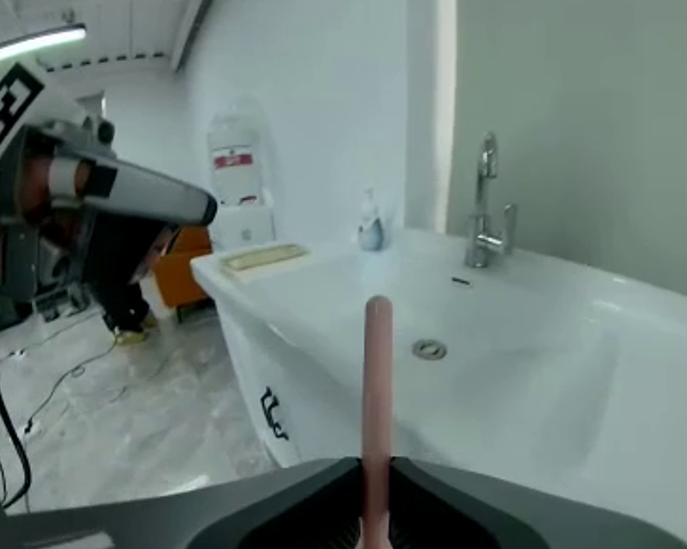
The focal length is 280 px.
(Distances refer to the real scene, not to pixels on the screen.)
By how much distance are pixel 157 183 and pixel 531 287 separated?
560mm

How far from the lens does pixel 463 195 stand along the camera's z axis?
0.798 meters

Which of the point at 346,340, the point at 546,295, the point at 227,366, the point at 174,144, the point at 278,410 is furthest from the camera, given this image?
the point at 174,144

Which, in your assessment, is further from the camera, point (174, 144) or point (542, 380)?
point (174, 144)

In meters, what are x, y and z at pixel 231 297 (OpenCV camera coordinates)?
(-0.183, 0.034, 0.456)

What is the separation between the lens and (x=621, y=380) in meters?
0.216

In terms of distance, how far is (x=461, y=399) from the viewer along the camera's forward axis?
401mm

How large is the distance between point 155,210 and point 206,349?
1.859 m

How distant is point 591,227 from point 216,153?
5.284 feet

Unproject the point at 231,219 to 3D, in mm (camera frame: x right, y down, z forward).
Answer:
(-592, -296, 1498)

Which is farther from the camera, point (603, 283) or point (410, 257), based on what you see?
point (410, 257)

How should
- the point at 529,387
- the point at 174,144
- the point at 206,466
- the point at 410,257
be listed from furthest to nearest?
the point at 174,144
the point at 206,466
the point at 410,257
the point at 529,387

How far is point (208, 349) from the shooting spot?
1.764 m

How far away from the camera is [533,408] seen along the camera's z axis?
34.1 cm

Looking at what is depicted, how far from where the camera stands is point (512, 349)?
0.456 m

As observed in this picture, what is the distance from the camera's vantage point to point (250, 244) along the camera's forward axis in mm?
1557

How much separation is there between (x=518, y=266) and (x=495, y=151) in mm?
243

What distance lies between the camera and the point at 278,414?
1.702 ft

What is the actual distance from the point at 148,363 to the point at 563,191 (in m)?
2.211

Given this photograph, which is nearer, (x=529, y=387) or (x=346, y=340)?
(x=529, y=387)

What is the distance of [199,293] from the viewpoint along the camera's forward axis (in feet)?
7.191

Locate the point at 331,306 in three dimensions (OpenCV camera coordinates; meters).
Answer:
(-0.031, 0.078, 0.697)

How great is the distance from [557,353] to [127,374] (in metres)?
2.098
